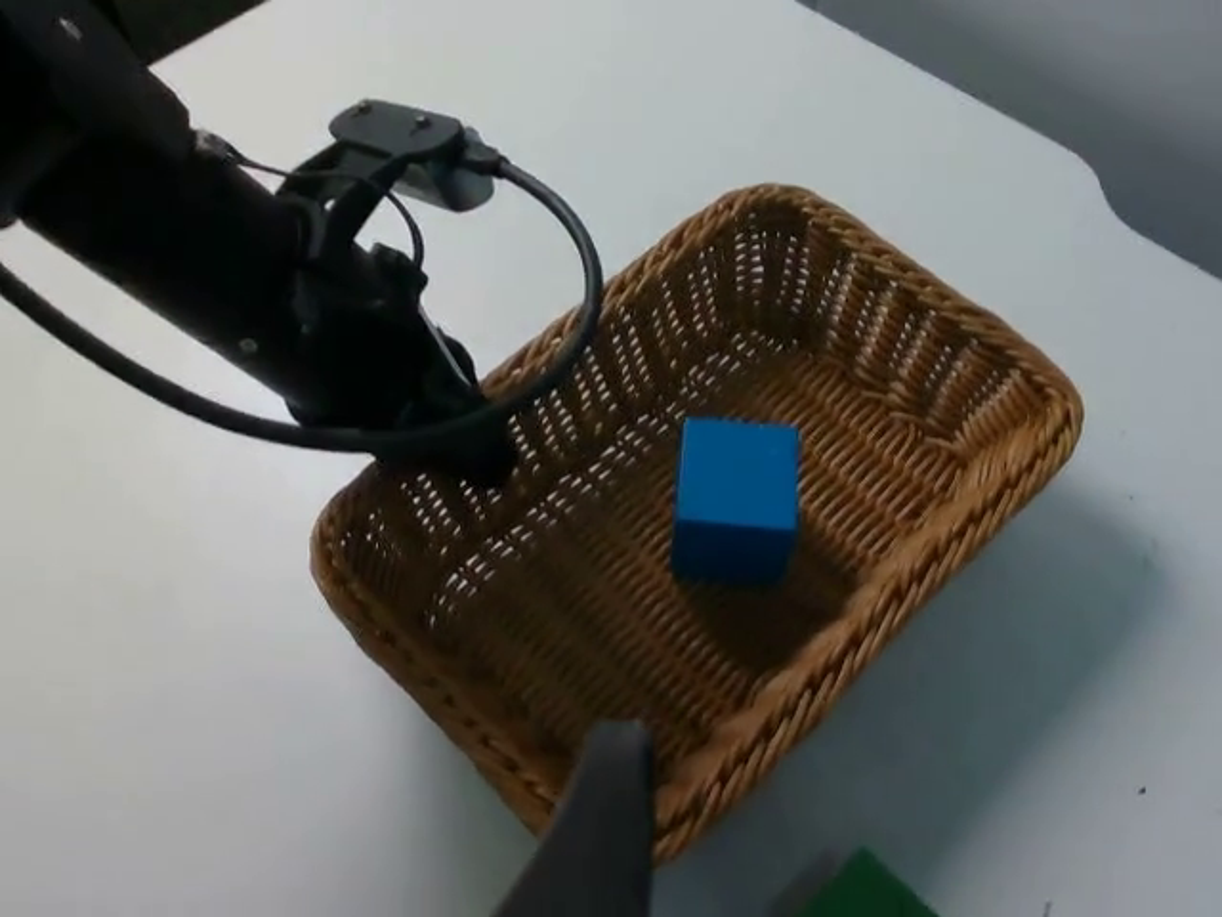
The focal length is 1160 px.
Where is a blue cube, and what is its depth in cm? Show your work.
Pixel: (739, 497)
Endpoints: (732, 585), (739, 421)
Span in pixels = √((739 - 732)² + (585 - 421)²) = 164 px
Real span ≈ 7.3 cm
Distance = focal length × real span / span in pixels = 1160 × 7.3 / 164 = 51.6 cm
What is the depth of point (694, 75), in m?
0.735
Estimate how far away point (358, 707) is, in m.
0.508
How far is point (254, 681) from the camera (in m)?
0.517
